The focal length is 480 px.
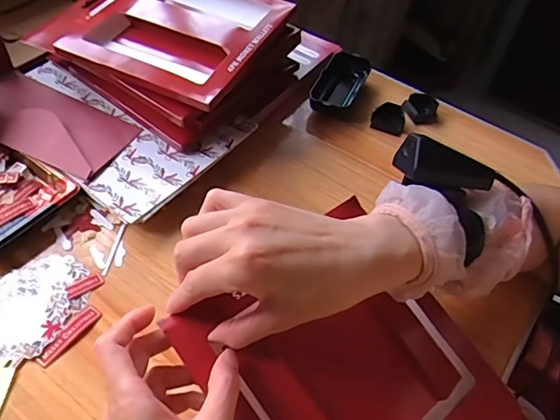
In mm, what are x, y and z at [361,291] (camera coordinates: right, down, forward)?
(51, 51, 303)

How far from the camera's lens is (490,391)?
14.67 inches

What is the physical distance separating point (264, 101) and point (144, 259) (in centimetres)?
24.3

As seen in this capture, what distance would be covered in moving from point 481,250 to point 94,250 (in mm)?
333

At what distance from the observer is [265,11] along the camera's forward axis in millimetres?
551

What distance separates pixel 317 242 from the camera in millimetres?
295

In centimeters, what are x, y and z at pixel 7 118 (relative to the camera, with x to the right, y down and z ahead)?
(-28.9, -9.7, 51.3)

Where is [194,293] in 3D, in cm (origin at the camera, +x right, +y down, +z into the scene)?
(-5.3, 5.1, 29.6)

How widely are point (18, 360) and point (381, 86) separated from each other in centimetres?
50.2

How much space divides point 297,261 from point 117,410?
0.130m

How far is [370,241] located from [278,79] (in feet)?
1.122

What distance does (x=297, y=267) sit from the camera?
281 millimetres

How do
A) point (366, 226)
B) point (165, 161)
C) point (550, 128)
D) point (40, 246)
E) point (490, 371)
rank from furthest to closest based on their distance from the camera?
point (550, 128), point (165, 161), point (40, 246), point (490, 371), point (366, 226)

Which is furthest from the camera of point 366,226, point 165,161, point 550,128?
point 550,128

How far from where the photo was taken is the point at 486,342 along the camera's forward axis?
1.350ft

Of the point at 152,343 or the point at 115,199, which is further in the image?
the point at 115,199

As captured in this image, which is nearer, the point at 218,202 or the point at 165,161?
the point at 218,202

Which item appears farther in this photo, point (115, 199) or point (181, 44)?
point (181, 44)

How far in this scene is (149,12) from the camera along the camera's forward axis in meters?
0.563

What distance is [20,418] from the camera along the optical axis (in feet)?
1.164

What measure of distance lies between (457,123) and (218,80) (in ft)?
1.005

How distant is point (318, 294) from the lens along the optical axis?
29.1 centimetres

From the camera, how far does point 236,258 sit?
0.274 metres
